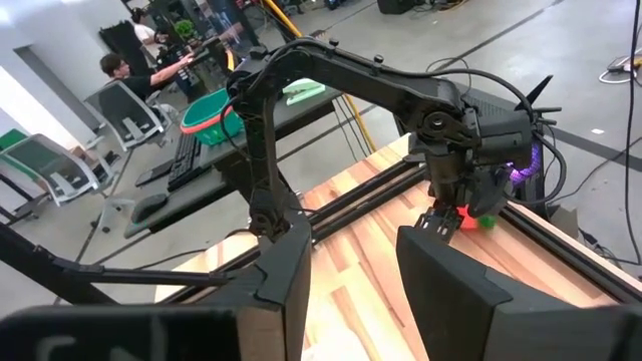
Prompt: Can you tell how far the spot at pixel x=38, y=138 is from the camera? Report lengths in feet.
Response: That's 9.6 feet.

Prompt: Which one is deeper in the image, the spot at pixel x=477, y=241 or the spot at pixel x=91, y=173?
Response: The farther one is the spot at pixel x=91, y=173.

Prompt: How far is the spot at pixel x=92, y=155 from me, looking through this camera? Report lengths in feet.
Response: Around 11.0 feet.

